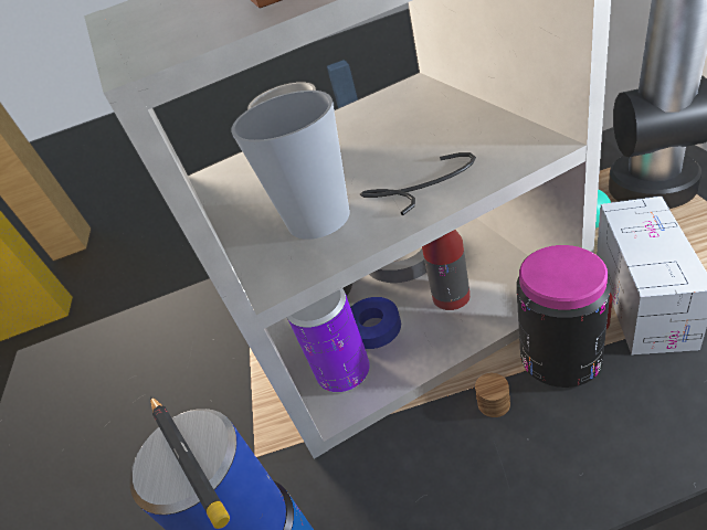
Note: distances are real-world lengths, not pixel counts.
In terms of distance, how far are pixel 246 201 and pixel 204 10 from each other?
212 mm

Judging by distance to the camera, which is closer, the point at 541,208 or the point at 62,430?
the point at 541,208

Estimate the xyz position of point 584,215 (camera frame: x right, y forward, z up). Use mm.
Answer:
(245, 549, 52)

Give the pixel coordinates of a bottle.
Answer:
(447, 271)

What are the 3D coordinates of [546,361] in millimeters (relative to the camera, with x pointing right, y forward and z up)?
(197, 530, -99)

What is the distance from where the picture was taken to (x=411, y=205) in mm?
484

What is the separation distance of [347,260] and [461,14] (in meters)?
0.33

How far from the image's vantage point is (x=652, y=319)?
1.719ft

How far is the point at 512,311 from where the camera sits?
2.050 feet

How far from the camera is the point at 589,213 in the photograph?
550 millimetres

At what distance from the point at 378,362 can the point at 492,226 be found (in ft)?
0.89

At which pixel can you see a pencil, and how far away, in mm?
(190, 466), 322 mm

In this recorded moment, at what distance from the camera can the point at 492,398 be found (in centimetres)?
52.9

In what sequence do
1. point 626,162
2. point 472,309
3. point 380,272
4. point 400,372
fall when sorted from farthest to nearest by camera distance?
point 626,162 > point 380,272 > point 472,309 > point 400,372

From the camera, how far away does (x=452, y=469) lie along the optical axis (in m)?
0.52

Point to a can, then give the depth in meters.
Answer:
(220, 467), 0.327 meters

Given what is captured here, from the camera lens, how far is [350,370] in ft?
1.88

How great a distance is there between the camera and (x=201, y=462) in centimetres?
33.3

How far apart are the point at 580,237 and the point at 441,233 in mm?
196

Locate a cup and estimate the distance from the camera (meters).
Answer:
(297,160), 0.424 meters

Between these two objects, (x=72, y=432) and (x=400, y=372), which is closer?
(x=400, y=372)
